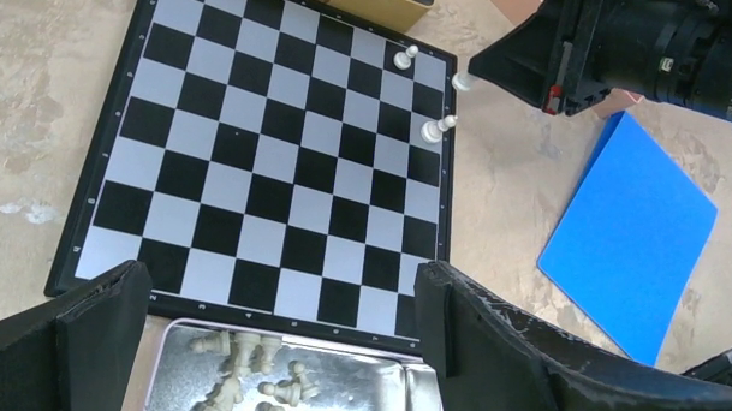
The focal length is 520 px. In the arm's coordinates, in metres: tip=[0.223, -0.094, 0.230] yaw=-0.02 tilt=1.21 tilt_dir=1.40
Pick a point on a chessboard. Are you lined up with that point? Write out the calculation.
Chessboard: pixel (263, 185)
Spot straight below the gripper: (180, 329)
Error right in the picture ≈ 0.049 m
Error up in the picture ≈ 0.102 m
Picture right, in the arm's axes = (cos(yaw), sin(yaw)) = (cos(-0.02), sin(-0.02)) = (1.000, -0.020)
Picture up, in the arm's axes = (-sin(yaw), cos(yaw)) = (0.020, 1.000)
Move = error right · picture right + error up · picture up = 0.049 · (1.000, -0.020) + 0.102 · (0.020, 1.000) = (0.051, 0.101) m
New position = tip + move = (0.223, -0.094) + (0.051, 0.101) = (0.274, 0.007) m
Length of the move = √(0.051² + 0.101²) = 0.113 m
Lined up (within 0.02 m)? 0.113 ≥ 0.02, so no
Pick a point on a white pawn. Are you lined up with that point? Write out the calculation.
White pawn: pixel (404, 57)
Spot straight below the gripper: (180, 329)
Error right in the picture ≈ 0.169 m
Error up in the picture ≈ 0.236 m
Picture right, in the arm's axes = (cos(yaw), sin(yaw)) = (cos(-0.02), sin(-0.02)) = (1.000, -0.020)
Picture up, in the arm's axes = (-sin(yaw), cos(yaw)) = (0.020, 1.000)
Move = error right · picture right + error up · picture up = 0.169 · (1.000, -0.020) + 0.236 · (0.020, 1.000) = (0.174, 0.233) m
New position = tip + move = (0.223, -0.094) + (0.174, 0.233) = (0.397, 0.139) m
Length of the move = √(0.174² + 0.233²) = 0.291 m
Lined up (within 0.02 m)? 0.291 ≥ 0.02, so no
